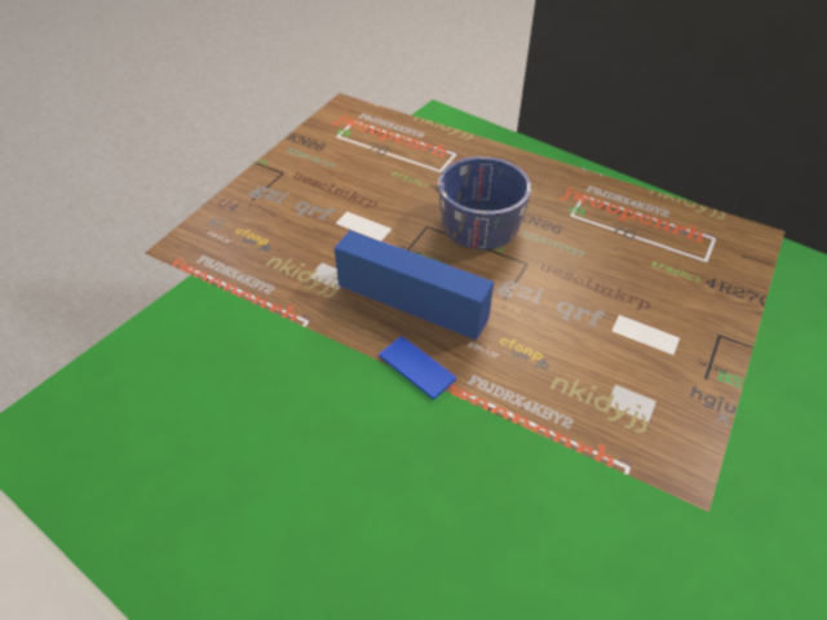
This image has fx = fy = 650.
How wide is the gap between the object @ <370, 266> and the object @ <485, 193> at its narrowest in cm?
8.3 centimetres
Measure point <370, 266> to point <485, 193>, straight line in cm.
21.6 centimetres
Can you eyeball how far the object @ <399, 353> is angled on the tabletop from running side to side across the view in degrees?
44°
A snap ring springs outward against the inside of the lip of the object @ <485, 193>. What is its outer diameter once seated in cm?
9.6 centimetres
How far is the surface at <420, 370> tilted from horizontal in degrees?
0°
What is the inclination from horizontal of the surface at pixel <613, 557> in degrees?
0°
